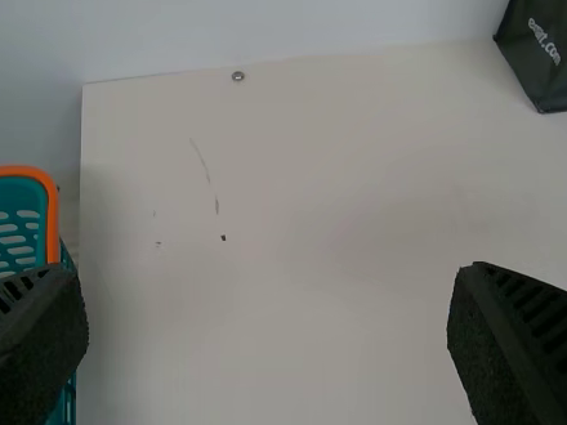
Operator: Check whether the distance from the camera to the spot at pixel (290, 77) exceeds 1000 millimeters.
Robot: no
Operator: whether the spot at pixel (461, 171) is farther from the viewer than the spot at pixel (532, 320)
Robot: yes
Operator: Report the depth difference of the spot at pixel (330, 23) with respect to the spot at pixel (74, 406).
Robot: roughly 179 millimeters
